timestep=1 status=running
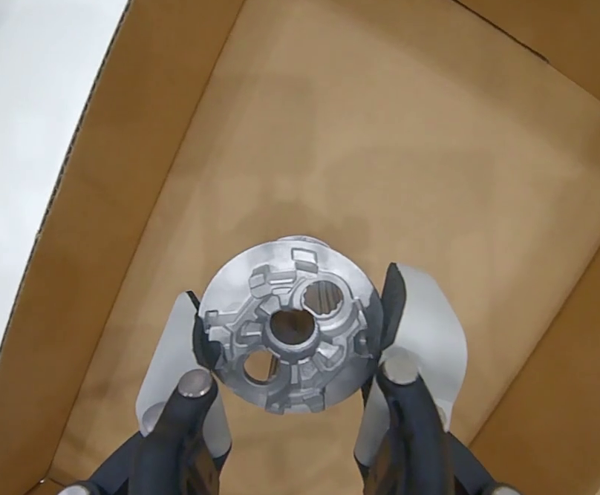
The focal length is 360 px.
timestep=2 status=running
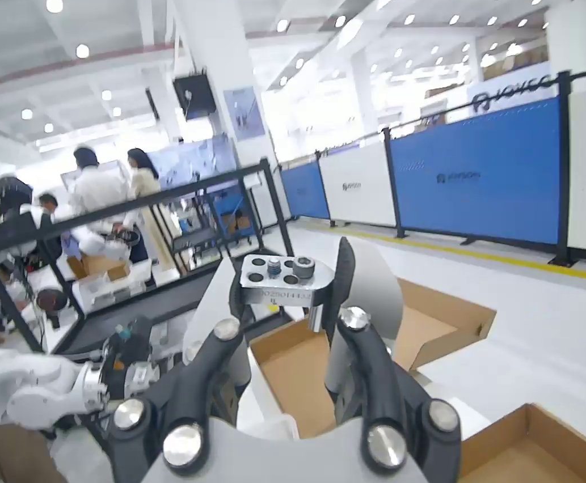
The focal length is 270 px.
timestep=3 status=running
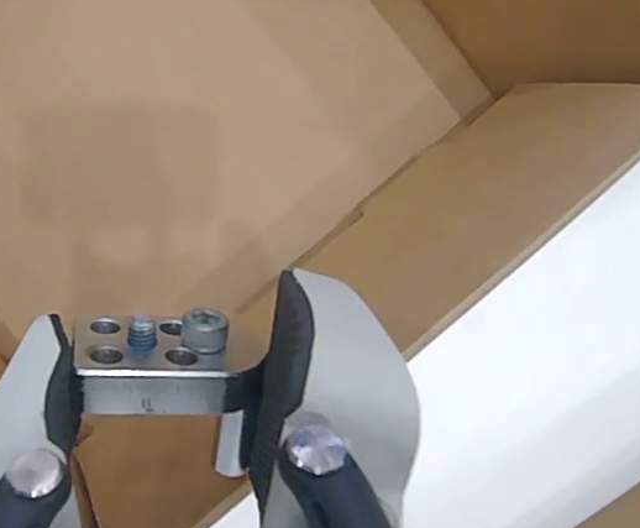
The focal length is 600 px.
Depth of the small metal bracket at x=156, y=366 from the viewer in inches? Close to 4.3 inches.
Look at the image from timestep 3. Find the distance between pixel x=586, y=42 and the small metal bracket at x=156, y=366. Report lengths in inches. Somewhere around 6.9 inches.
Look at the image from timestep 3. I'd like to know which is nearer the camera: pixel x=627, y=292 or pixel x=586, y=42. Pixel x=586, y=42 is nearer the lens.
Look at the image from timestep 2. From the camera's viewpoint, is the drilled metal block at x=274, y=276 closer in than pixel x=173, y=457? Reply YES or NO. NO.
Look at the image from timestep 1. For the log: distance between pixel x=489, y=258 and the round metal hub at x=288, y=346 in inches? I get 4.7 inches.
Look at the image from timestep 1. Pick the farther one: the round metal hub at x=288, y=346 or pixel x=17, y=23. Pixel x=17, y=23 is further away.
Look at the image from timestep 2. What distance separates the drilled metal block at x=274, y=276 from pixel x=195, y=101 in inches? They're about 126.3 inches apart.
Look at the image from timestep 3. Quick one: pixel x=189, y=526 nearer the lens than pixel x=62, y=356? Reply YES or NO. NO.
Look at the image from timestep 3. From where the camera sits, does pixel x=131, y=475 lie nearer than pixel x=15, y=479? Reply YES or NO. NO.
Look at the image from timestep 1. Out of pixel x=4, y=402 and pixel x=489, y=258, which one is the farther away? It would be pixel x=489, y=258.
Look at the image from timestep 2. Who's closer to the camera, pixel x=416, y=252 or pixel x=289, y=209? Going with pixel x=416, y=252.
